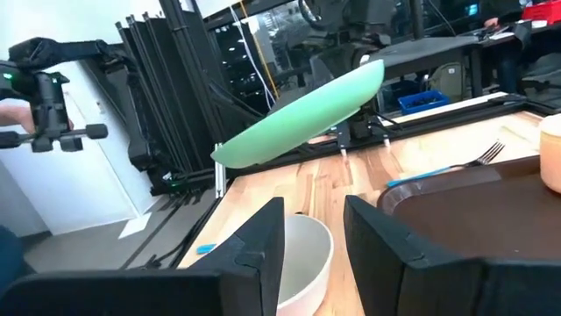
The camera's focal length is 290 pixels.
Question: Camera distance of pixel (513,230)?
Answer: 0.346 metres

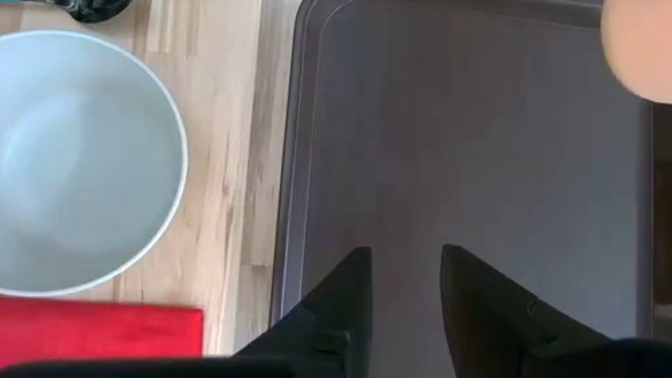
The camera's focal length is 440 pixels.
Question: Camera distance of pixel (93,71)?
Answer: 0.326 metres

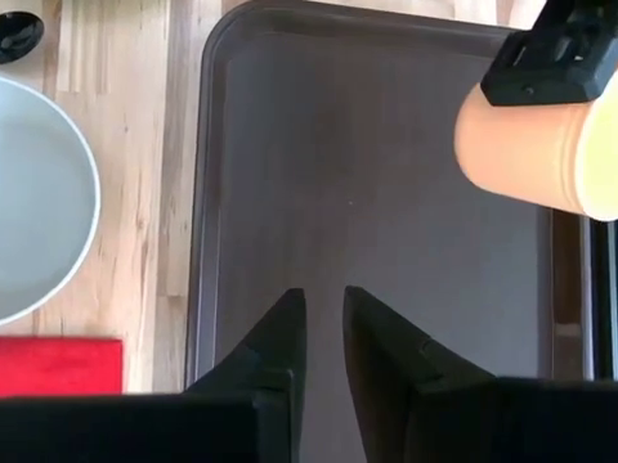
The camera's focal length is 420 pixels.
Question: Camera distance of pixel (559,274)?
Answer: 0.415 metres

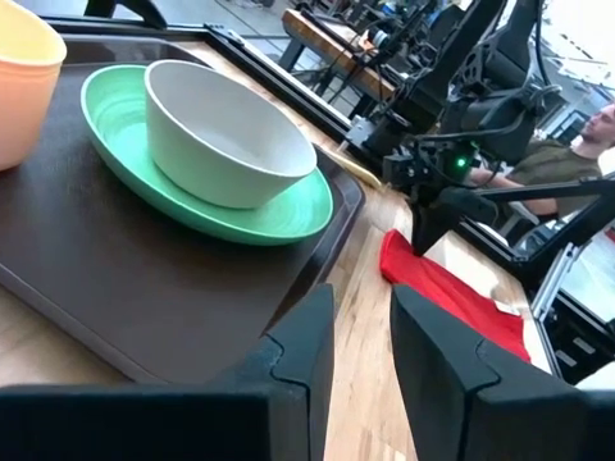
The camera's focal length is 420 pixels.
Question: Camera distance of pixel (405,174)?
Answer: 0.525 metres

